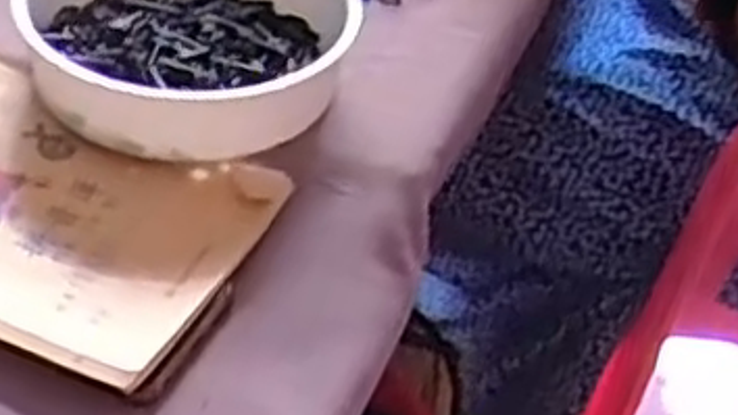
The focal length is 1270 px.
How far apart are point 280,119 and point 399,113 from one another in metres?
0.076

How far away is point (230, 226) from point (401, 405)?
24.4 cm

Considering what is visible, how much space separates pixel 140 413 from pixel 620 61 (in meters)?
0.530

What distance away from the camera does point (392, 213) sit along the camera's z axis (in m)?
0.583

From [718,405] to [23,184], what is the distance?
0.921m

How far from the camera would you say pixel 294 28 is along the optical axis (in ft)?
2.152

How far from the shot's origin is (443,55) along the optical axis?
2.235 ft

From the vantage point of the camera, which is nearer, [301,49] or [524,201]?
[301,49]

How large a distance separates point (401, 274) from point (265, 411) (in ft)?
0.349

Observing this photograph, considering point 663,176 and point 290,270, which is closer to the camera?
point 290,270

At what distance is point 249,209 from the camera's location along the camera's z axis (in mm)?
568

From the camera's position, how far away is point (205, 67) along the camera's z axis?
24.11 inches

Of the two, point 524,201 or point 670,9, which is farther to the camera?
point 670,9

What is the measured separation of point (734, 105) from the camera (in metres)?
0.862

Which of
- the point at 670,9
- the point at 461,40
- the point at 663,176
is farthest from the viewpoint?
the point at 670,9

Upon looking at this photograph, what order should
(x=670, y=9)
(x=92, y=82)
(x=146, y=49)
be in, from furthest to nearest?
(x=670, y=9) → (x=146, y=49) → (x=92, y=82)

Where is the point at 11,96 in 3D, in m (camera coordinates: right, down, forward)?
(-0.172, -0.053, 0.598)

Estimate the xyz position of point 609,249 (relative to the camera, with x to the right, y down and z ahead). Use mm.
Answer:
(160, 27, 862)

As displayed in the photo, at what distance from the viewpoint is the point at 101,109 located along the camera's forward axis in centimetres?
55.6

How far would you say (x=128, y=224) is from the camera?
560 millimetres

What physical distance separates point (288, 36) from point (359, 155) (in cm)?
8.9

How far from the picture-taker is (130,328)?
504mm

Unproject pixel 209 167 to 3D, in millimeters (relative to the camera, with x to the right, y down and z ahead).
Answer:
(-74, -18, 584)
